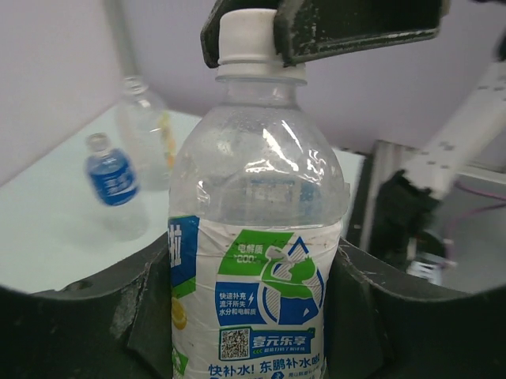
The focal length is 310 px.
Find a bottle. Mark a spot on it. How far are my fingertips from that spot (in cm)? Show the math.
Where the fingertips would meet: pixel (251, 228), depth ≈ 14.9 cm
Bottle: pixel (109, 170), depth ≈ 44.6 cm
Forward = object depth - fingertip depth = 44.6 - 14.9 = 29.7 cm
Right of the fingertips ≈ -21.0 cm
Down from the fingertips ≈ -4.9 cm
Total distance = √(forward² + right² + down²) = √(29.7² + (-21.0)² + (-4.9)²) = 36.7 cm
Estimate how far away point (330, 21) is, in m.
0.10
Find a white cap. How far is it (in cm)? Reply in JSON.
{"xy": [248, 54], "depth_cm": 9.6}
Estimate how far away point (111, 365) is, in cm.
6.9
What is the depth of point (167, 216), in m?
0.59
